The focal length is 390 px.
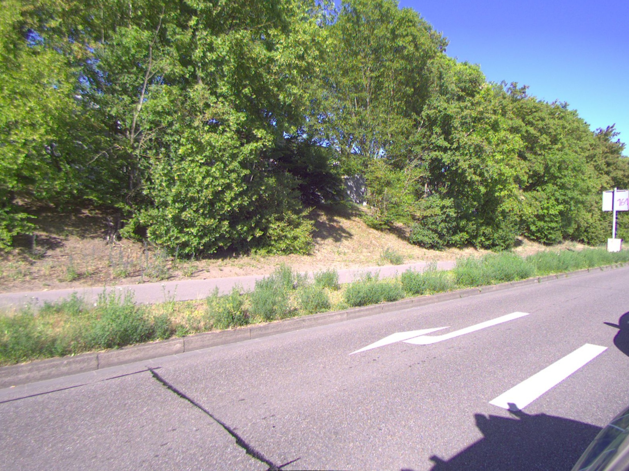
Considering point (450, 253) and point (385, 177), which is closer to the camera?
point (450, 253)

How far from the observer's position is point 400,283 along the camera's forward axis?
8.30 metres

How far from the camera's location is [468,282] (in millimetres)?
10203

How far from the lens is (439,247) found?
18613mm

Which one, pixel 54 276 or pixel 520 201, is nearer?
pixel 54 276

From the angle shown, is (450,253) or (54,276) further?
(450,253)

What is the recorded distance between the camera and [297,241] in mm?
13016

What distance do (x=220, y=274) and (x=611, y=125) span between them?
44.2m

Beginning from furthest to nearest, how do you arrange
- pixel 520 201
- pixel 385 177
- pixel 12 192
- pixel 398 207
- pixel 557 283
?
pixel 520 201 → pixel 385 177 → pixel 398 207 → pixel 557 283 → pixel 12 192

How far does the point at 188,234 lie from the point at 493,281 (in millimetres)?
8485

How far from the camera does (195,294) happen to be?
24.8 feet

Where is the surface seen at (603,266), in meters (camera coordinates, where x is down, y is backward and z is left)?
(1.38, -18.25, -13.31)

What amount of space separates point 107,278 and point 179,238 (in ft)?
6.84

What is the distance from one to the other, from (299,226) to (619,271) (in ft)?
46.0

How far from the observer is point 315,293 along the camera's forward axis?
7.83 m

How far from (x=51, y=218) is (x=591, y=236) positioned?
1577 inches

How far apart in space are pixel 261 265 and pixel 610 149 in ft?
137

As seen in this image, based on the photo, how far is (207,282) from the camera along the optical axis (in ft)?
29.2

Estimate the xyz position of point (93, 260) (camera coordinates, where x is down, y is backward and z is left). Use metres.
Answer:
(0.56, -9.18, 5.25)

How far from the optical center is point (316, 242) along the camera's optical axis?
48.1 feet

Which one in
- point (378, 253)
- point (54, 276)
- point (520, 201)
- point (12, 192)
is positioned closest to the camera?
point (54, 276)

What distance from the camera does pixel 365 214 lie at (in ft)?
63.9

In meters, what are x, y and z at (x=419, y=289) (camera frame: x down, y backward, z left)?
(1.18, -8.91, -2.37)
